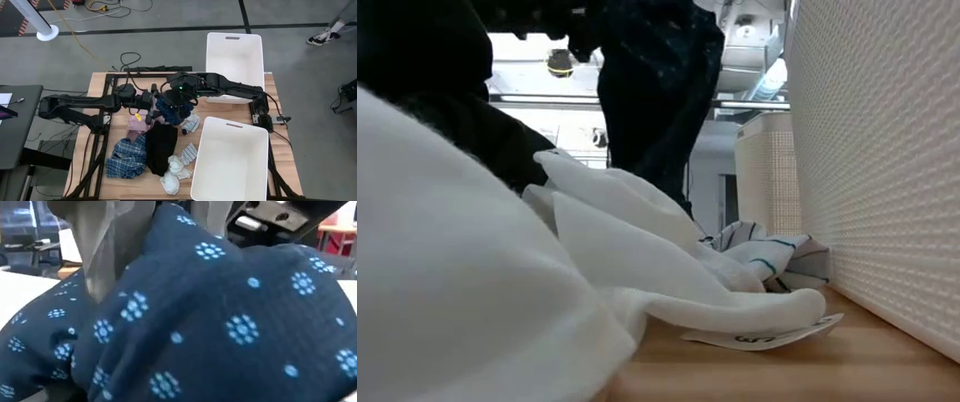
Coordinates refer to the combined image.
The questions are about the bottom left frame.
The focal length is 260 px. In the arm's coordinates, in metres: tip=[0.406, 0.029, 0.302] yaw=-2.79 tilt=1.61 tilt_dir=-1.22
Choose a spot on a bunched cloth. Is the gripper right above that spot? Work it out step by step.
Bunched cloth: pixel (213, 337)
Where the gripper would land: (174, 368)
Offset right in the picture ≈ 0.008 m
Offset up in the picture ≈ -0.039 m, after correcting for the viewing angle (in raw pixels, the point is above the landing spot)
Picture right, in the arm's axes = (cos(yaw), sin(yaw)) = (cos(-2.79), sin(-2.79)) = (-0.939, -0.344)
Picture up, in the arm's axes = (-sin(yaw), cos(yaw)) = (0.344, -0.939)
Move = offset right × picture right + offset up × picture up = 0.008 × (-0.939, -0.344) + (-0.039) × (0.344, -0.939) = (-0.021, 0.034) m
Goal = tip + move = (0.406, 0.029) + (-0.021, 0.034) = (0.385, 0.063) m
Length of the move = √((-0.021)² + 0.034²) = 0.040 m
Lined up (within 0.02 m)? 0.040 ≥ 0.02, so no
